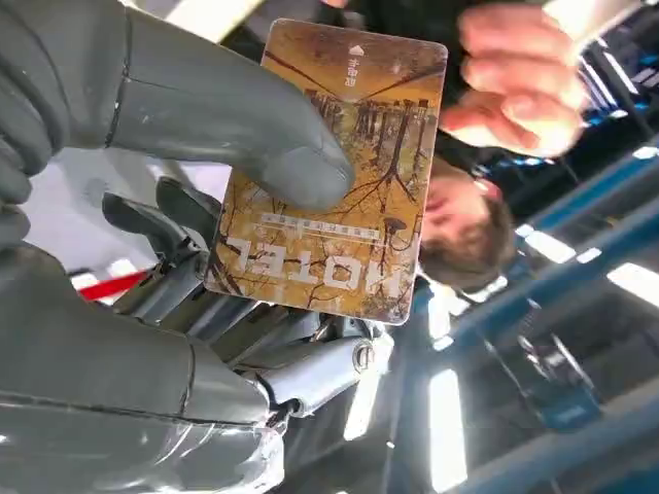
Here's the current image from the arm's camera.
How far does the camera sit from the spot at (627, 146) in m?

Approx. 5.18 m.

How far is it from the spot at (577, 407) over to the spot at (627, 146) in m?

Approx. 4.45 m.

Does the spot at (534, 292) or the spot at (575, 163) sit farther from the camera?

The spot at (575, 163).

